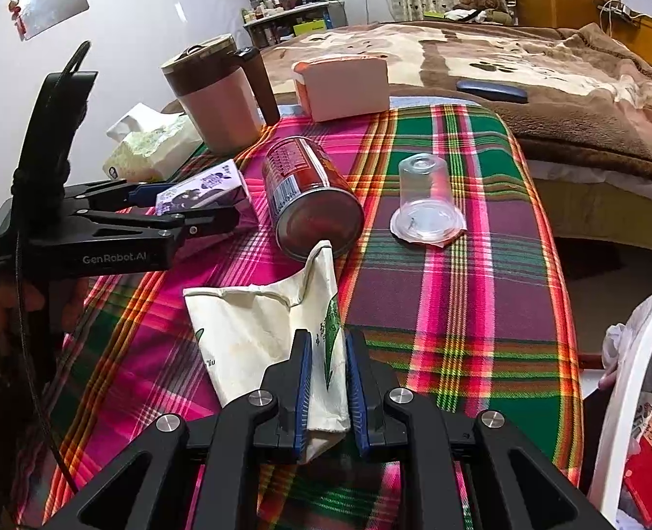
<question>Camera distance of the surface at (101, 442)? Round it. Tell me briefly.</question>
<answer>Depth: 13 centimetres.</answer>
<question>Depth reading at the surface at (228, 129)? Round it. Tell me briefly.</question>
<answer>Maybe 30 centimetres.</answer>
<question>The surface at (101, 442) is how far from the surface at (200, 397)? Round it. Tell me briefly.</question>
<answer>Somewhere around 9 centimetres.</answer>
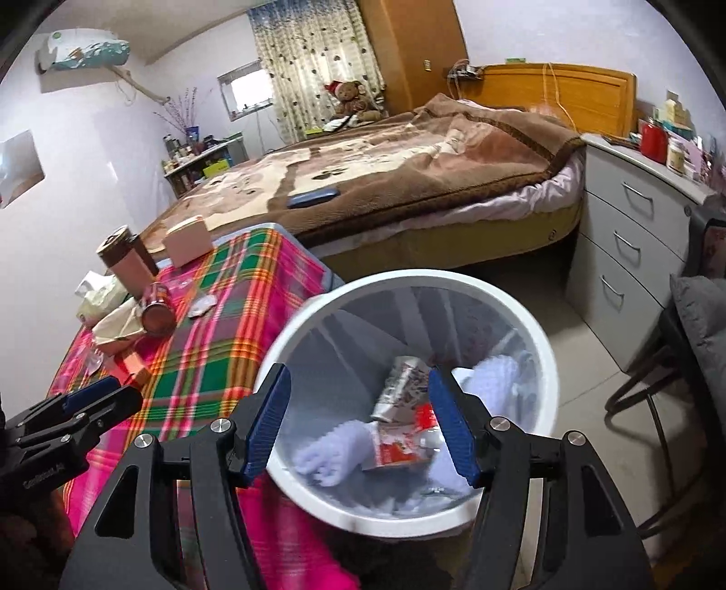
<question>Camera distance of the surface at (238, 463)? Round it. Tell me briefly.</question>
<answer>Depth: 6 centimetres.</answer>
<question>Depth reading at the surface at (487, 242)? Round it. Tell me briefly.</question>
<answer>Maybe 64 centimetres.</answer>
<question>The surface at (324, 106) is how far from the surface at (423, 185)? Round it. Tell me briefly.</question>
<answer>Somewhere around 219 centimetres.</answer>
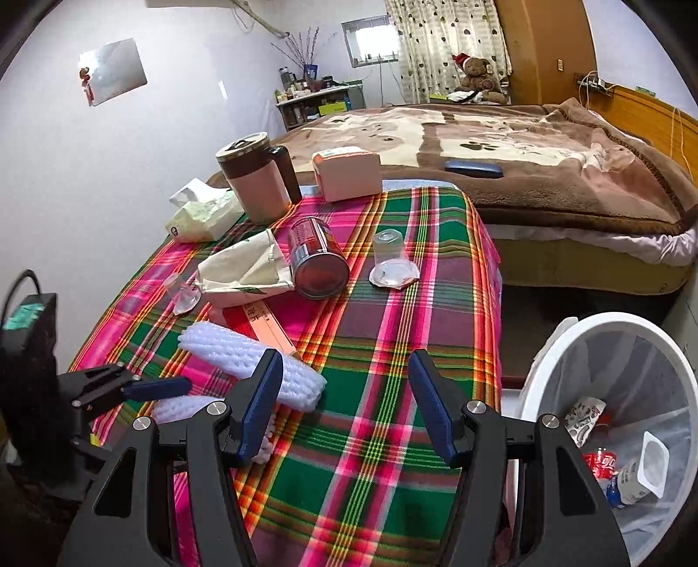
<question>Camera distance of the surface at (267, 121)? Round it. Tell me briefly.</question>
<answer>Depth: 190 centimetres.</answer>
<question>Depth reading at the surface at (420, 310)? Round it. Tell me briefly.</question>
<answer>Maybe 21 centimetres.</answer>
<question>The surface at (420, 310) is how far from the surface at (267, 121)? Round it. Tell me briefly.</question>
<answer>Somewhere around 233 centimetres.</answer>
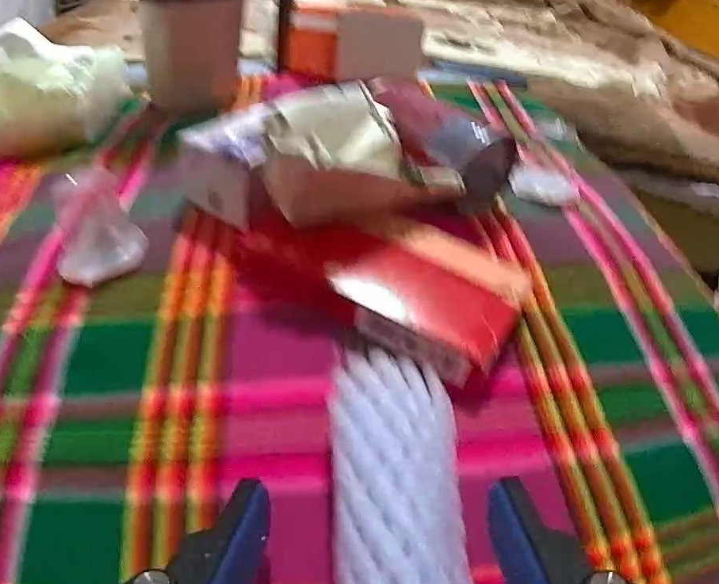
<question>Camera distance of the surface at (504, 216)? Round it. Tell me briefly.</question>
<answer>Depth: 25 centimetres.</answer>
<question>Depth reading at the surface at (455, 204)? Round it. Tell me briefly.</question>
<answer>Maybe 24 centimetres.</answer>
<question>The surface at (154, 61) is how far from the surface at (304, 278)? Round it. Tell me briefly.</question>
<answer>Somewhere around 24 centimetres.</answer>
